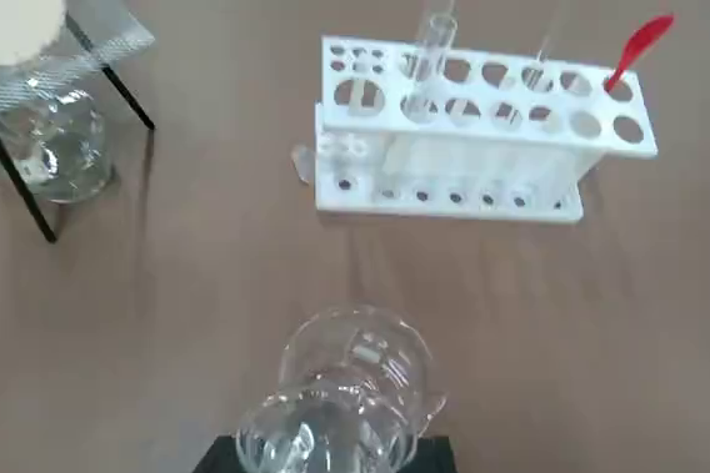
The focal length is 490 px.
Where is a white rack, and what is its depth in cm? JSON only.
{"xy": [504, 142], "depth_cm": 30.2}
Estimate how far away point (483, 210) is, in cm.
38.5
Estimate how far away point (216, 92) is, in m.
0.396
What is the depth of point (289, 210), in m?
0.369
